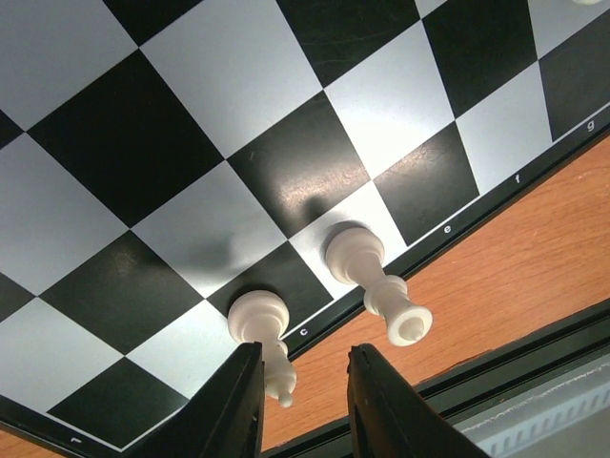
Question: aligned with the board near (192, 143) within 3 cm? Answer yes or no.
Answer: No.

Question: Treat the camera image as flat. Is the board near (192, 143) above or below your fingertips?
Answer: Above.

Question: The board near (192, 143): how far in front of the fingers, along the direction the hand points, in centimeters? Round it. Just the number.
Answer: 2

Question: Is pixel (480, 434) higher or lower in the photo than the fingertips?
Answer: Lower.

